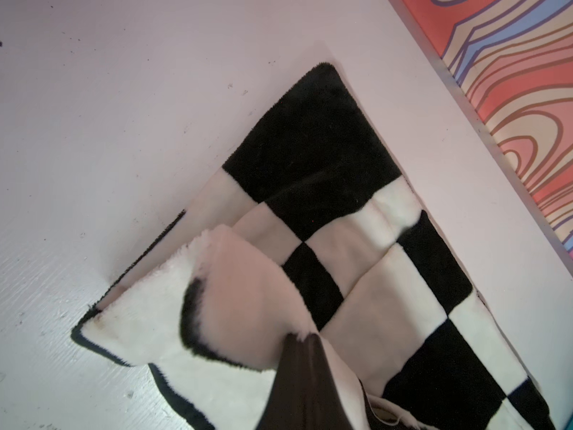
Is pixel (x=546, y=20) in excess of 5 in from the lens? yes
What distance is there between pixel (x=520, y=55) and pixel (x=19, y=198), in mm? 469 mm
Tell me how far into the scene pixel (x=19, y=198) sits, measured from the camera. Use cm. 19.8 cm
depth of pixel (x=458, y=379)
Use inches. 10.9 in
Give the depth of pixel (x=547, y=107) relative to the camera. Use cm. 24.1 cm
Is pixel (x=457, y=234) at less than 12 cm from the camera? no
